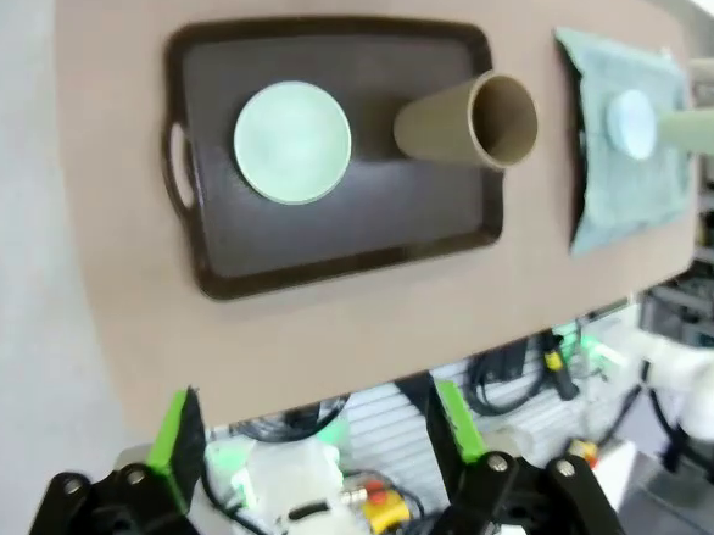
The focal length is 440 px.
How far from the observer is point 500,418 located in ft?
2.874

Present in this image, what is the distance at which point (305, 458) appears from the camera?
0.627 metres

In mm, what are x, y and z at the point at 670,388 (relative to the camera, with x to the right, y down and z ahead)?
(677, 258, 761)

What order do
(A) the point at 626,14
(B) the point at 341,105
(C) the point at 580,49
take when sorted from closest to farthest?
(B) the point at 341,105
(C) the point at 580,49
(A) the point at 626,14

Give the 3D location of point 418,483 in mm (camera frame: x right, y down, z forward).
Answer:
(126, 440, 826)

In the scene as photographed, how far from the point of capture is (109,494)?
86 mm

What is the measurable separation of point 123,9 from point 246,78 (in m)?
0.162

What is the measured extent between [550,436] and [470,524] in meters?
1.060

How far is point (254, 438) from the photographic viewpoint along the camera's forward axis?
62.6 cm

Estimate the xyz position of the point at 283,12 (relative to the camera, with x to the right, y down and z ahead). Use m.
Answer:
(-0.081, -0.282, 0.430)

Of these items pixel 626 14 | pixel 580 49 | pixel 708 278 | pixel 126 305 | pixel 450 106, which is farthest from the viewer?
pixel 708 278

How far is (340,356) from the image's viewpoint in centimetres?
54.1

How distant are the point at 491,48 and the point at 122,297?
1.832 feet

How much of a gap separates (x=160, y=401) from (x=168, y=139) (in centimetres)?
29.4

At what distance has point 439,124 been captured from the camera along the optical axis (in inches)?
15.60

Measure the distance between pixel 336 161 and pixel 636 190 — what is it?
1.959 feet

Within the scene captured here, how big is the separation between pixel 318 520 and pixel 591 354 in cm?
75.4

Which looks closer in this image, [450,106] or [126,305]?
[450,106]

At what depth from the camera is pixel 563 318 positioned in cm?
68.7

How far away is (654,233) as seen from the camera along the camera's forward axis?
76.3 cm

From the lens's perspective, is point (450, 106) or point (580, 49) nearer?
point (450, 106)

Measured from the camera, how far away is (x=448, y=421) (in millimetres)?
115
